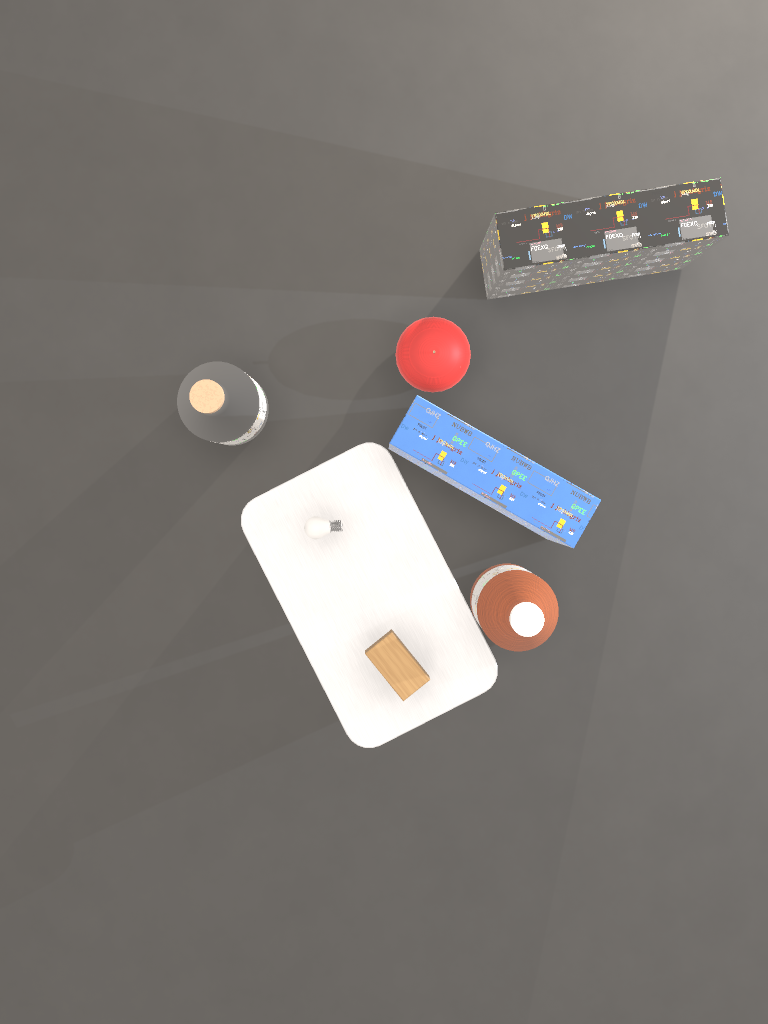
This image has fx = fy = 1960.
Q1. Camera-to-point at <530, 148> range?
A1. About 2.04m

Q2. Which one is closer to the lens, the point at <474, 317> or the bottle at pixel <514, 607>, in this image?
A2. The bottle at pixel <514, 607>

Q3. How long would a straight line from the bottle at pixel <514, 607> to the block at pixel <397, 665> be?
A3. About 0.15m

